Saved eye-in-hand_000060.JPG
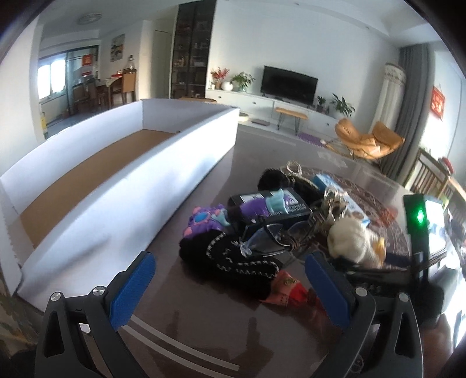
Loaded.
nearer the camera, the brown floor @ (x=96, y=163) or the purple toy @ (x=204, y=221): the purple toy
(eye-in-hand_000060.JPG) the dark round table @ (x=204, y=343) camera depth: 6 in
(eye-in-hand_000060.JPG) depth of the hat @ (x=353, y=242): 7 in
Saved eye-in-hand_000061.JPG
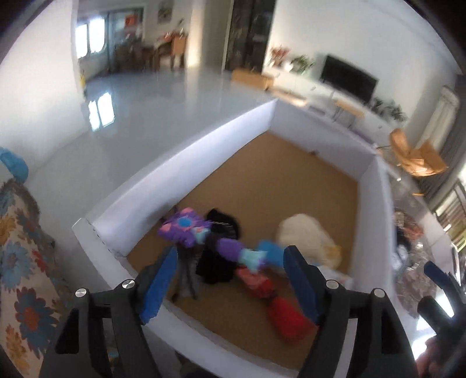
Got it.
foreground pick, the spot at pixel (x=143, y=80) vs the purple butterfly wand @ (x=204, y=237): the purple butterfly wand @ (x=204, y=237)
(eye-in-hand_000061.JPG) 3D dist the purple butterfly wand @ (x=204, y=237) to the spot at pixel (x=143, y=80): 147 in
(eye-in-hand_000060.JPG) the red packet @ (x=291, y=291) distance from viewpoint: 7 in
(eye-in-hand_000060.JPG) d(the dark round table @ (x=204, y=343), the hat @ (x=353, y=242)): 8 in
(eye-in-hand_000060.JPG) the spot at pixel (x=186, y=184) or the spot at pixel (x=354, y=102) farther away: the spot at pixel (x=354, y=102)
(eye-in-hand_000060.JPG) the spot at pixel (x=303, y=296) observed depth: 7 in
